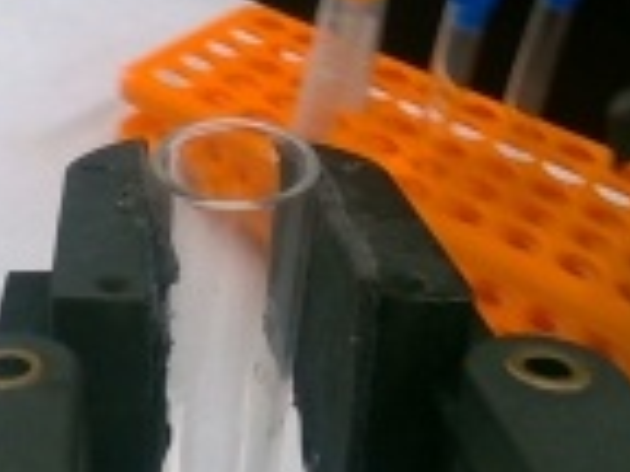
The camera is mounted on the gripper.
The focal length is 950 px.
<question>Which of the spot at [557, 229] or the spot at [610, 28] is the shorter distance from the camera?</question>
<answer>spot at [557, 229]</answer>
<question>How far is the spot at [557, 229] to the spot at [295, 233] (centimetres)? Just the number.</question>
<answer>31</answer>
<question>Estimate the camera's range to the spot at [94, 386]. Report lengths in centimetres. Just the number.</question>
<answer>8</answer>
<question>Could you work out the distance between the spot at [610, 28] and the spot at [50, 54] (centimetres)? Just the number.</question>
<answer>73</answer>
